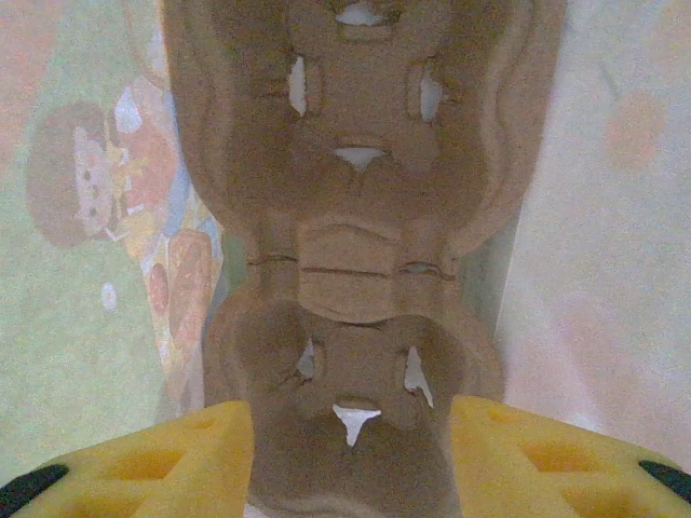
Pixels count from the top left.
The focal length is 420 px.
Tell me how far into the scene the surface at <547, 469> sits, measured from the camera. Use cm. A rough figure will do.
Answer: 7 cm from the camera.
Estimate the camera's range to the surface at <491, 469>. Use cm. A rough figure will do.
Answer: 7 cm or so.
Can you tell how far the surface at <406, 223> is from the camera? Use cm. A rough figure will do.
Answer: Close to 11 cm.
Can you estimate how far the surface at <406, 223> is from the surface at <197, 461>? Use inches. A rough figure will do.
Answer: Just about 3 in.
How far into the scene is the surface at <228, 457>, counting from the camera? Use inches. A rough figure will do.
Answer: Depth: 3 in.
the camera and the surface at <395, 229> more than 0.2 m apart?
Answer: no
